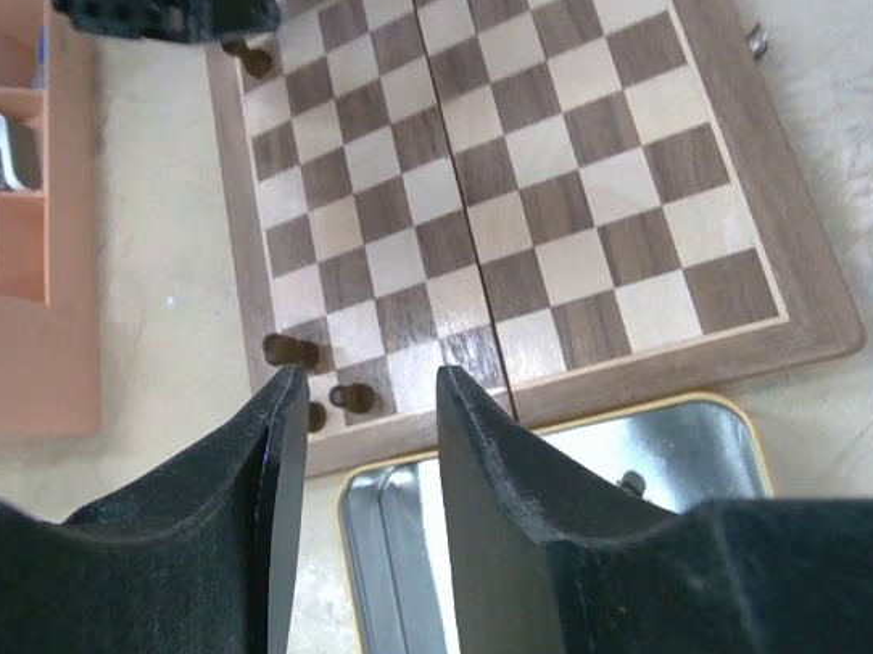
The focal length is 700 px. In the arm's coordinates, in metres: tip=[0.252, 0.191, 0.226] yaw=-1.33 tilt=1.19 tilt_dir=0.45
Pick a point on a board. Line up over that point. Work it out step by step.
Board: at (524, 215)
Spot straight below the gripper: (570, 430)
Gap right in the image ~ -0.015 m
Gap up in the image ~ 0.104 m
Image right, in the arm's axes = (cos(yaw), sin(yaw)) = (cos(-1.33), sin(-1.33)) = (0.238, -0.971)
Image up, in the arm's axes = (-sin(yaw), cos(yaw)) = (0.971, 0.238)
Move = gap right * image right + gap up * image up = -0.015 * (0.238, -0.971) + 0.104 * (0.971, 0.238) = (0.097, 0.039) m
Goal = tip + move = (0.252, 0.191) + (0.097, 0.039) = (0.349, 0.230) m
Distance to move = sqrt(0.097**2 + 0.039**2) = 0.105 m
Lined up before moving (within 0.02 m)? 0.105 >= 0.02, so no
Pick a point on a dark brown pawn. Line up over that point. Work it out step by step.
Dark brown pawn: at (277, 348)
Spot straight below the gripper: (570, 430)
Gap right in the image ~ -0.142 m
Gap up in the image ~ 0.044 m
Image right, in the arm's axes = (cos(yaw), sin(yaw)) = (cos(-1.33), sin(-1.33)) = (0.238, -0.971)
Image up, in the arm's axes = (-sin(yaw), cos(yaw)) = (0.971, 0.238)
Move = gap right * image right + gap up * image up = -0.142 * (0.238, -0.971) + 0.044 * (0.971, 0.238) = (0.009, 0.148) m
Goal = tip + move = (0.252, 0.191) + (0.009, 0.148) = (0.261, 0.339) m
Distance to move = sqrt(0.009**2 + 0.148**2) = 0.148 m
Lined up before moving (within 0.02 m)? 0.148 >= 0.02, so no
